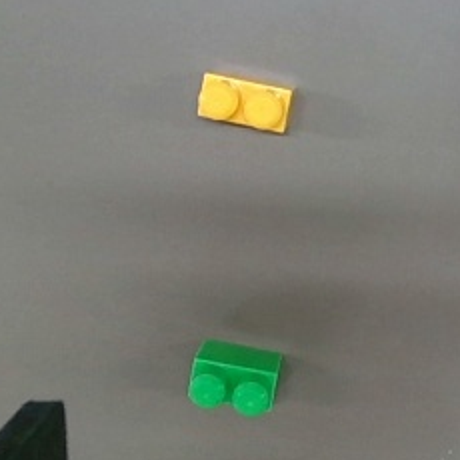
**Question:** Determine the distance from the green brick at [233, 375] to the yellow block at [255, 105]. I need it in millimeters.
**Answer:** 201 mm.

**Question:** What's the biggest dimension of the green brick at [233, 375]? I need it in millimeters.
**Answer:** 60 mm.

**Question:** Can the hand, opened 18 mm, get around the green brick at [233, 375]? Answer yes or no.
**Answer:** No.

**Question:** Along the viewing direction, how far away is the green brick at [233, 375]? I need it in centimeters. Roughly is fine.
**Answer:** 57 cm.

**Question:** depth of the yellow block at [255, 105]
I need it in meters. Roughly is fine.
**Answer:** 0.53 m.

